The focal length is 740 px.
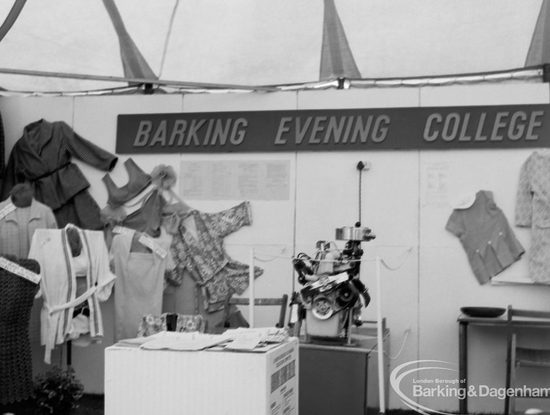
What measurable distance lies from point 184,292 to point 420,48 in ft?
8.40

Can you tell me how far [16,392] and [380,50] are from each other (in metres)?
3.33

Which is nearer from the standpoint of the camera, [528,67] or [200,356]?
[200,356]

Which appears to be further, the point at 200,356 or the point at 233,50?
the point at 233,50

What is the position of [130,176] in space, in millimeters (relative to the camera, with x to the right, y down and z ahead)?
(-1162, -250, 5961)

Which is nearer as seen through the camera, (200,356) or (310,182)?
(200,356)

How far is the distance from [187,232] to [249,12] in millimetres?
1756

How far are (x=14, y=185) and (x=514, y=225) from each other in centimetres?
394

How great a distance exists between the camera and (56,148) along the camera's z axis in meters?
6.02

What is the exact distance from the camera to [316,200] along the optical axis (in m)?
5.68

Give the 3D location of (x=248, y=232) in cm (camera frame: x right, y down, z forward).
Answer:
(-21, 19, 576)

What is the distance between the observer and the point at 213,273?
572 centimetres

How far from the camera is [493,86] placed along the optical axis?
5495 millimetres

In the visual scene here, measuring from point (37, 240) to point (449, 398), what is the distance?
3.13 m

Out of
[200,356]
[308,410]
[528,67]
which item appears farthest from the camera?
[528,67]

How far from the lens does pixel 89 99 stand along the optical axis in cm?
616

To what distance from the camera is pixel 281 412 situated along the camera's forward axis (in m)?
2.65

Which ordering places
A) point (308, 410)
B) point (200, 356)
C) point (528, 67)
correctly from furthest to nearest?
1. point (528, 67)
2. point (308, 410)
3. point (200, 356)

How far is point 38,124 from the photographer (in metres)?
6.10

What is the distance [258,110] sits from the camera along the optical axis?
585cm

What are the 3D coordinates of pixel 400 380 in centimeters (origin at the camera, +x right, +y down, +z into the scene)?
(92, 127, 547)

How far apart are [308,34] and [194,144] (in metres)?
1.30

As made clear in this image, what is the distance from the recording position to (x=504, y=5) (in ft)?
16.2
